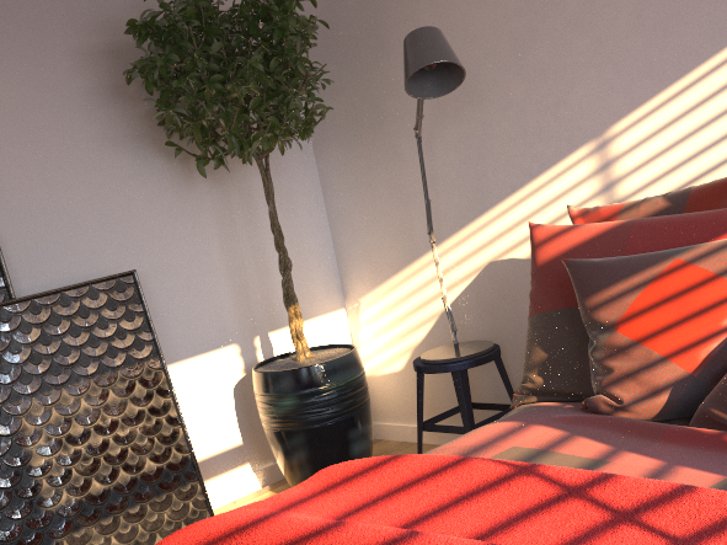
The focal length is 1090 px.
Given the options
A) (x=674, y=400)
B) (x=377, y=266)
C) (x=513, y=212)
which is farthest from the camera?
(x=377, y=266)

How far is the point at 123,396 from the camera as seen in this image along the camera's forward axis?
3929 millimetres

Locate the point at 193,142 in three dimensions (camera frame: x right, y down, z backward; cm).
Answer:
(-66, -51, -443)

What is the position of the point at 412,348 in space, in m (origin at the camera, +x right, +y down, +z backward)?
(0.21, 0.33, -4.65)

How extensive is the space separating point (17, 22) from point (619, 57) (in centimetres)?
207

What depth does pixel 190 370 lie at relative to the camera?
436cm

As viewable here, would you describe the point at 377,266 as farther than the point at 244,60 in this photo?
Yes

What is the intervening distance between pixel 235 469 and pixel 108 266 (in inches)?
38.3

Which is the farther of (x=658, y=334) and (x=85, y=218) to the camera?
(x=85, y=218)

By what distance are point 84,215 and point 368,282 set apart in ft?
4.08

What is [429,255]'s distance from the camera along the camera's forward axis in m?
4.45

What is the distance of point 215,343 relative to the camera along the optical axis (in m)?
4.45

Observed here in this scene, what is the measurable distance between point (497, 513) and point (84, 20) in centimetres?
285

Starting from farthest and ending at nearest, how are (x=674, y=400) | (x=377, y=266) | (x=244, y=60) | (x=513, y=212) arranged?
(x=377, y=266) → (x=513, y=212) → (x=244, y=60) → (x=674, y=400)

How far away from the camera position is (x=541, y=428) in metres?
2.63

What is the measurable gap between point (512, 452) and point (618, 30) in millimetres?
1714

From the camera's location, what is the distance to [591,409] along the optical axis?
272 centimetres

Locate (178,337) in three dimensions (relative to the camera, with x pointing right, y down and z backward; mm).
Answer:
(-717, 259, -4336)

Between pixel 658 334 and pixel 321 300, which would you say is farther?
pixel 321 300

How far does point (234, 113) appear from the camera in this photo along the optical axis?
3.90 metres

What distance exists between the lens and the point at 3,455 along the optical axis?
11.9ft

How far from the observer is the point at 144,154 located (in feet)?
14.1

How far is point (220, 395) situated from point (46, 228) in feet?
3.12
